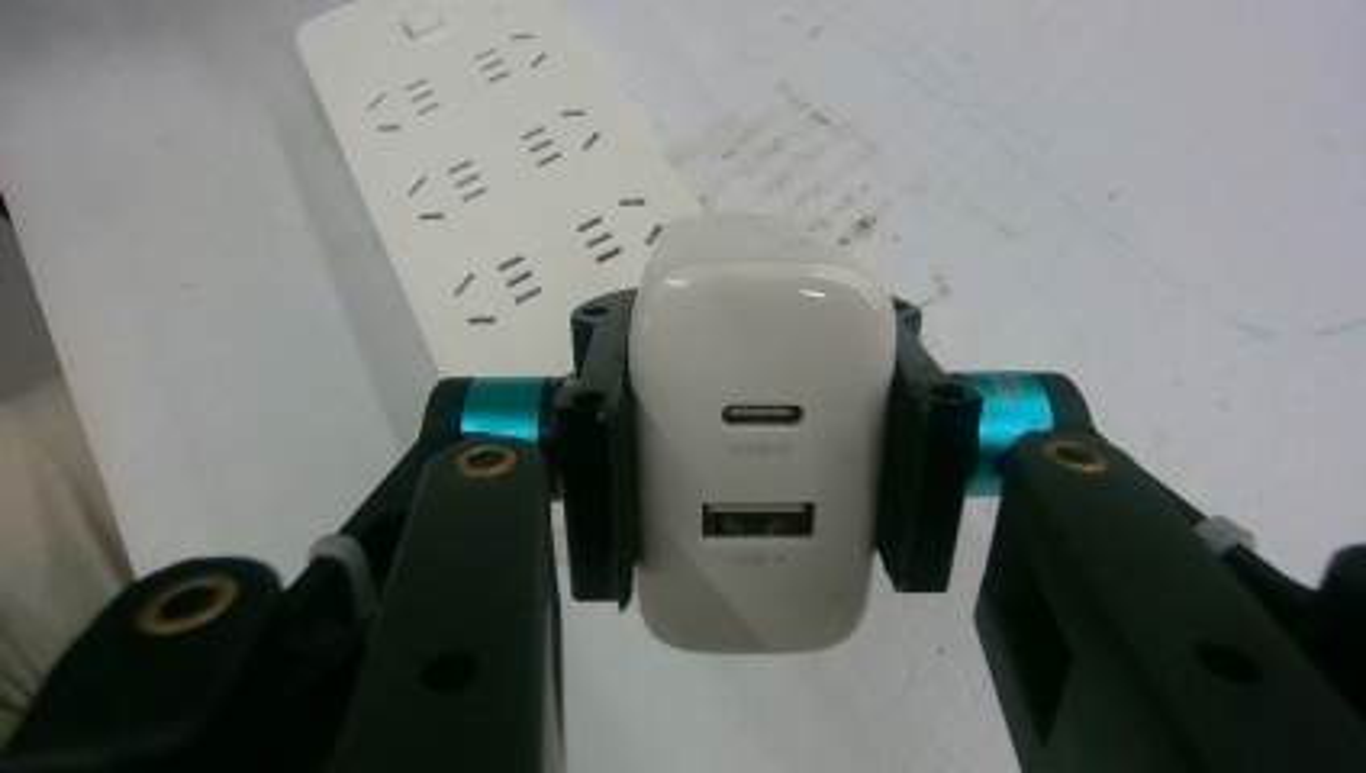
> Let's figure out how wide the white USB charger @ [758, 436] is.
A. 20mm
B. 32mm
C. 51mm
B
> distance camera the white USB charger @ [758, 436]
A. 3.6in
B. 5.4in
A
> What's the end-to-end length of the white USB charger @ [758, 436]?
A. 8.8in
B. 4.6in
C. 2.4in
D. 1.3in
C
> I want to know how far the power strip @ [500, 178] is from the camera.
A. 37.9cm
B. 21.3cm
B
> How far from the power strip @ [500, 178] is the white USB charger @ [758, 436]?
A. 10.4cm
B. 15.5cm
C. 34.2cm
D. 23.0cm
B
